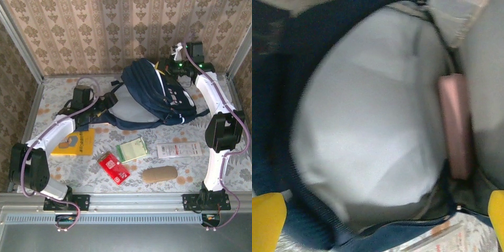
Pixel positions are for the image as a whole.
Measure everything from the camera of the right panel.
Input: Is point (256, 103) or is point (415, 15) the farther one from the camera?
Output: Point (415, 15)
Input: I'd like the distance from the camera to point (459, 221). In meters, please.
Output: 0.472 m
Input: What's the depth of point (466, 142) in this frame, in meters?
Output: 0.344 m
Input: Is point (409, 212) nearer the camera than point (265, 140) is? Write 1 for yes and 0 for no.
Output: 0
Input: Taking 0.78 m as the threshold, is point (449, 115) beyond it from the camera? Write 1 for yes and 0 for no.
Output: 0
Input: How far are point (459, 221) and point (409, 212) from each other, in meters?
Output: 0.265 m
